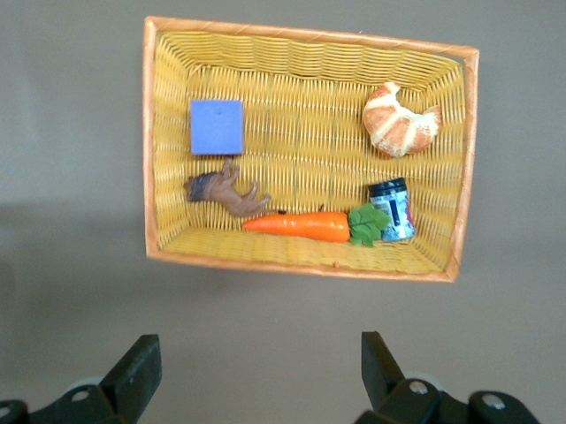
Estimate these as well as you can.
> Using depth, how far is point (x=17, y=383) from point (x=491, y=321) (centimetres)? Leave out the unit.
69
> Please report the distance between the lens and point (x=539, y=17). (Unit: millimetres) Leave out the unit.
455
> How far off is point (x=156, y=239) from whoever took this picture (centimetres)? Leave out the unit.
41
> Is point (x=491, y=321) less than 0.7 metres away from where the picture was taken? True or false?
True
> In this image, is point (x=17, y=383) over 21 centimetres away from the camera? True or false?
True
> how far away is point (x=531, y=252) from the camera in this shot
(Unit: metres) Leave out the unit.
0.49
